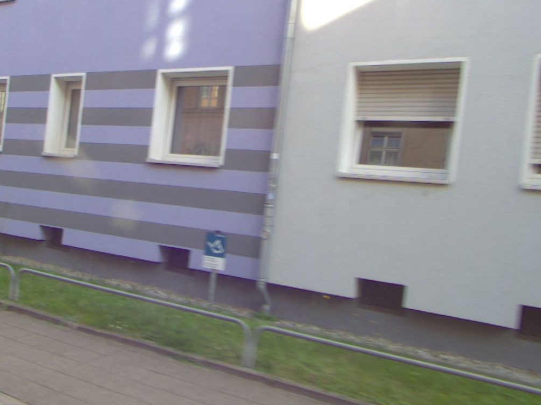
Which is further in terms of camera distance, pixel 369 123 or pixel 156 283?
pixel 156 283

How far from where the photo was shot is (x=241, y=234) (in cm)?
727

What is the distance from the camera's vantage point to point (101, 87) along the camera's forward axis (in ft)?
27.3

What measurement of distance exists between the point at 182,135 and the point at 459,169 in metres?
4.11

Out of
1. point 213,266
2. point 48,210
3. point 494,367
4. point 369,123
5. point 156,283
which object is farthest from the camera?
point 48,210

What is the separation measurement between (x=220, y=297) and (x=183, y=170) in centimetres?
185

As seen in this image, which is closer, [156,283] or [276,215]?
[276,215]

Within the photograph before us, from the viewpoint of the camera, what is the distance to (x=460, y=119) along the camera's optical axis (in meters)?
6.37

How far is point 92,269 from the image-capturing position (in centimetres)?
823

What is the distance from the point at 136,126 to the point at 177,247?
75.7 inches

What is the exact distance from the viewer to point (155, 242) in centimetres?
774

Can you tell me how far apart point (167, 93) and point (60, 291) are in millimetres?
3376

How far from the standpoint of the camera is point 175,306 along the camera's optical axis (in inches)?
261

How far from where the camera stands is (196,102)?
8377mm

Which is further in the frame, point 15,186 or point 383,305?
point 15,186

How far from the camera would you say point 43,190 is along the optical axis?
872 cm

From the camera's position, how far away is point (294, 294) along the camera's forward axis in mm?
7110

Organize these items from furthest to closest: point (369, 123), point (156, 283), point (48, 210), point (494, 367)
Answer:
point (48, 210), point (156, 283), point (369, 123), point (494, 367)

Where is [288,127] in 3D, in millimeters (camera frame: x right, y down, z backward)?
(205, -937, -7114)

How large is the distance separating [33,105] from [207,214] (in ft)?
13.3

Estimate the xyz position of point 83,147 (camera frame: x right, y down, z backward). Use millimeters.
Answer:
(-3064, -868, -8427)

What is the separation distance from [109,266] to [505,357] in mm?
5534

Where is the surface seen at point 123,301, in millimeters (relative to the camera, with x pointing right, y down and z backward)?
(-1855, 1202, -6491)
